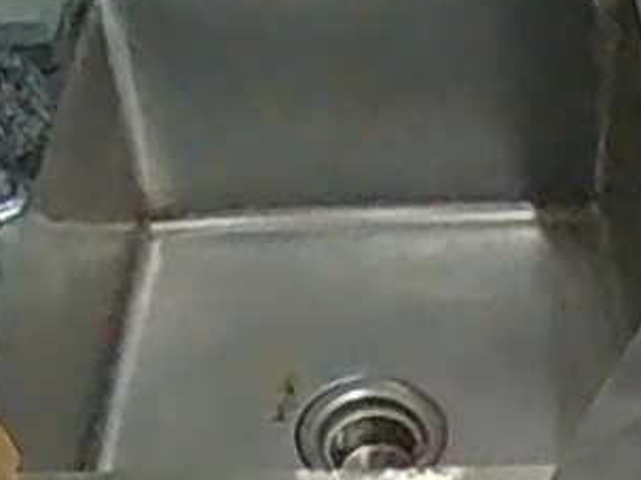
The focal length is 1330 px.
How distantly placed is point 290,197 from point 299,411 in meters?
0.241

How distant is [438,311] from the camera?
109.5cm

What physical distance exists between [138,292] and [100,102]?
18.7 centimetres

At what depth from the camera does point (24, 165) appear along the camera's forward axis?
82.1 centimetres

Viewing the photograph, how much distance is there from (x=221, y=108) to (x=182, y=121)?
4.4cm

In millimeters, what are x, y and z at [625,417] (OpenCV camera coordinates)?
(97, 56, 420)

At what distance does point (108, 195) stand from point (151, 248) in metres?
0.143

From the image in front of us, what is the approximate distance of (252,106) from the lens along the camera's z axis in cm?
112.7

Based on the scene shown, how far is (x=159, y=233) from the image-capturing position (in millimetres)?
1169

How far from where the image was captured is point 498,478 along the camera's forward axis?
2.085 feet

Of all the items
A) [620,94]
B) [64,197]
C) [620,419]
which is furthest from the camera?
[620,94]

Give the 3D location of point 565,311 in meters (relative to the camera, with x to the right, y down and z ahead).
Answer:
(0.203, 0.060, 1.099)

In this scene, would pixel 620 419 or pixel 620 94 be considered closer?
pixel 620 419

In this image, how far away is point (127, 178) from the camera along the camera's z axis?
1.031 m

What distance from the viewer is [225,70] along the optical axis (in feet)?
3.563

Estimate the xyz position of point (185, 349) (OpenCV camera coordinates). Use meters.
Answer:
(-0.109, 0.089, 1.071)

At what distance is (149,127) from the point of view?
1.033 metres

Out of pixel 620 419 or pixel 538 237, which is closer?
pixel 620 419

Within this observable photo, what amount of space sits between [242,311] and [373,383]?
13.8cm

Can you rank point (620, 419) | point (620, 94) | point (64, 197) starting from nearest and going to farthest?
1. point (620, 419)
2. point (64, 197)
3. point (620, 94)

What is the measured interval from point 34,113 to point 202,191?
0.280 meters

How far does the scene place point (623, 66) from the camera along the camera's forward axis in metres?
1.068

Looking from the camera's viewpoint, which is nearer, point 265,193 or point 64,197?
point 64,197
